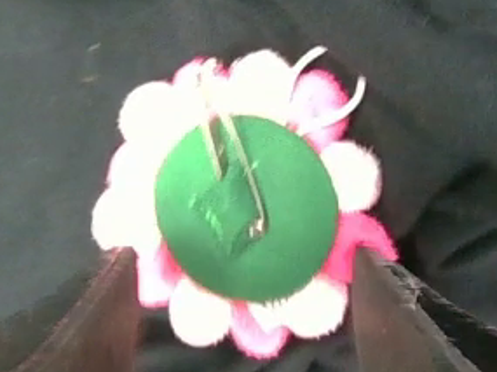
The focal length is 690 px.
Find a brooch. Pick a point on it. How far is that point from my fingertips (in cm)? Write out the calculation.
Where the fingertips would meet: at (244, 261), depth ≈ 14.9 cm
Brooch: at (238, 206), depth ≈ 14.9 cm
Ahead = object depth - fingertip depth = 14.9 - 14.9 = 0.0 cm
Right of the fingertips ≈ -0.1 cm
Down from the fingertips ≈ -1.2 cm
Total distance = √(ahead² + right² + down²) = √(0.0² + (-0.1)² + (-1.2)²) = 1.2 cm
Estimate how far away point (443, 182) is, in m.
0.13
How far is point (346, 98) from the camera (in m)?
0.14
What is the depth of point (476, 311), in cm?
15.0
